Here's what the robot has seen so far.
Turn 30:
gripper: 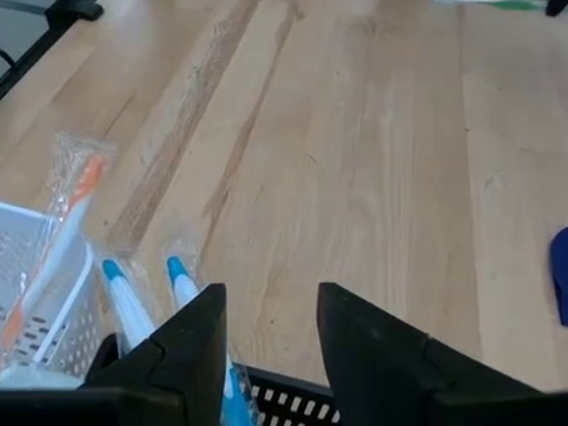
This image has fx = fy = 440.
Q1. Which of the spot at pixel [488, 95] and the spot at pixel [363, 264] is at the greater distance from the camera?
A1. The spot at pixel [488, 95] is deeper.

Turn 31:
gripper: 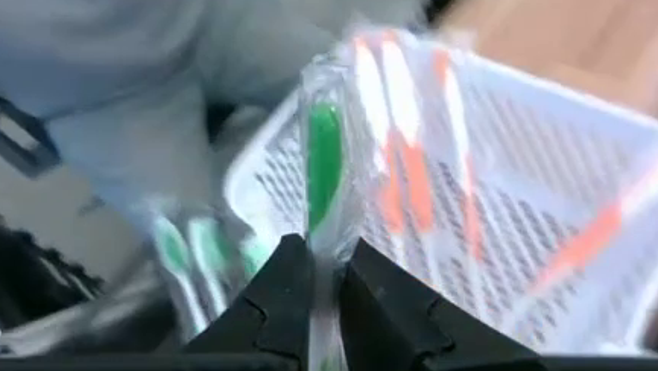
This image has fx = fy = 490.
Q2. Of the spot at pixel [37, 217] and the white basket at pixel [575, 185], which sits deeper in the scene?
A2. The spot at pixel [37, 217], I'd say.

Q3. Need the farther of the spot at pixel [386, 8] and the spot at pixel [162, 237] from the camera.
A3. Looks like the spot at pixel [386, 8].

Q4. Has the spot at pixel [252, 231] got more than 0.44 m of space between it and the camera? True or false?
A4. False

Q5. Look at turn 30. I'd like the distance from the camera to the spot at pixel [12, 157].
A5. Maybe 0.332 m.

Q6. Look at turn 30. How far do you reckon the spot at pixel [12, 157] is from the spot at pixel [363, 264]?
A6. Around 0.289 m, point to point.

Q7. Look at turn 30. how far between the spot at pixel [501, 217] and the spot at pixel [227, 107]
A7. About 0.246 m, straight-line.

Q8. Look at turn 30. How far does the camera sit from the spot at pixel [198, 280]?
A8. About 0.289 m.

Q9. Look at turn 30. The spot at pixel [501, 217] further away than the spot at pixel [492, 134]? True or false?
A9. False

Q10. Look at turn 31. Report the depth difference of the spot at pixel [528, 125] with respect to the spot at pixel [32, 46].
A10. Approximately -0.311 m.

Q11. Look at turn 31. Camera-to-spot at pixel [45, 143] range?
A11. 0.985 m from the camera.

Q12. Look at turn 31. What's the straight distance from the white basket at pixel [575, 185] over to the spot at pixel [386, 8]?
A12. ~1.490 m

